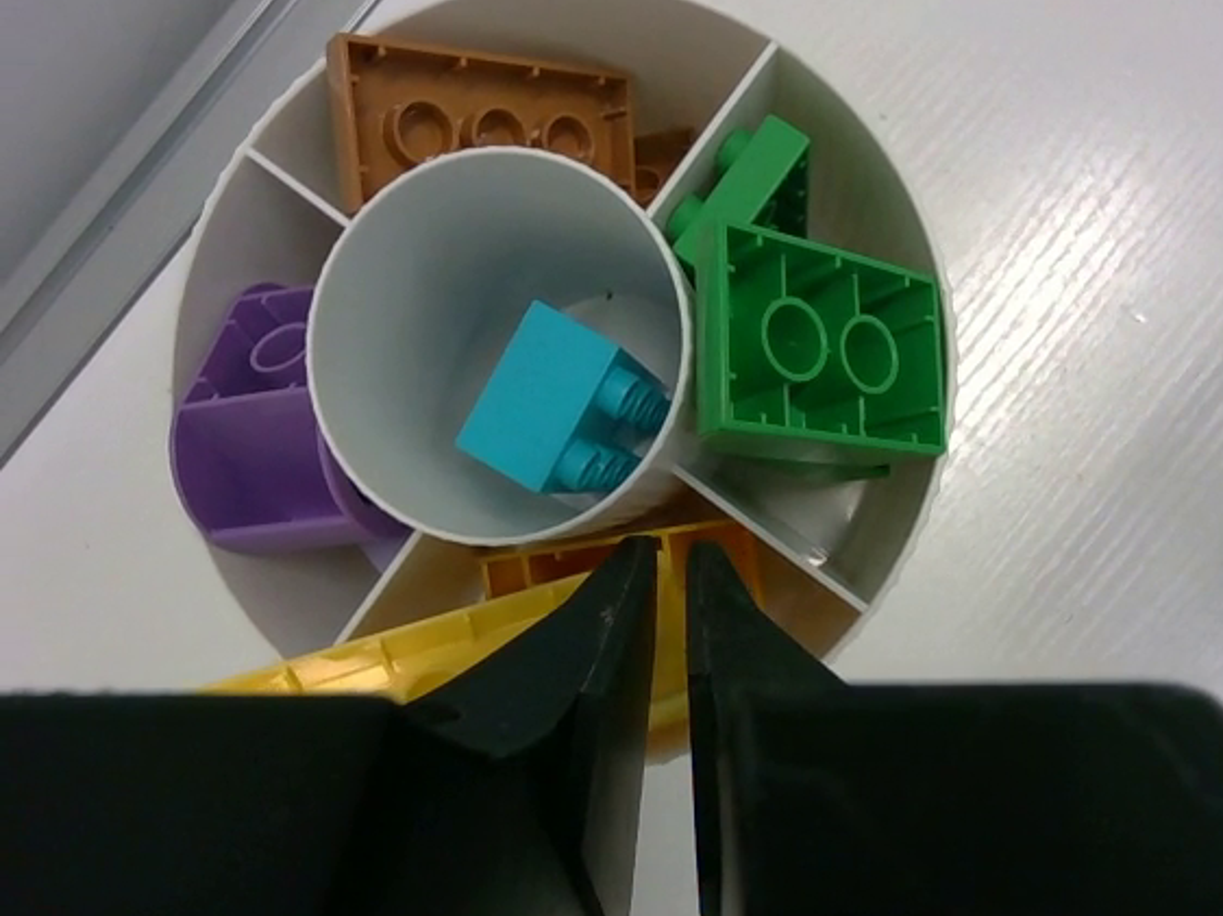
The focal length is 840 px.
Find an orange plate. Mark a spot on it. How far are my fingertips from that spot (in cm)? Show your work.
Where the fingertips would meet: pixel (660, 545), depth ≈ 14.9 cm
Orange plate: pixel (468, 116), depth ≈ 16.9 cm
Forward = object depth − fingertip depth = 16.9 − 14.9 = 2.0 cm
Right of the fingertips ≈ -3.9 cm
Down from the fingertips ≈ -8.4 cm
Straight-line distance = √(forward² + right² + down²) = √(2.0² + (-3.9)² + (-8.4)²) = 9.5 cm
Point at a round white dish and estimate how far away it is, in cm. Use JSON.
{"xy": [871, 170], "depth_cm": 15.2}
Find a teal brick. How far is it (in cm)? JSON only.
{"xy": [553, 410], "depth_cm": 15.3}
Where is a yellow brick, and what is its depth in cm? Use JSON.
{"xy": [371, 660], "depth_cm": 14.2}
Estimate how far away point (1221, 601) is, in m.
0.223
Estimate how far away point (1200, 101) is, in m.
0.232
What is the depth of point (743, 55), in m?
0.159
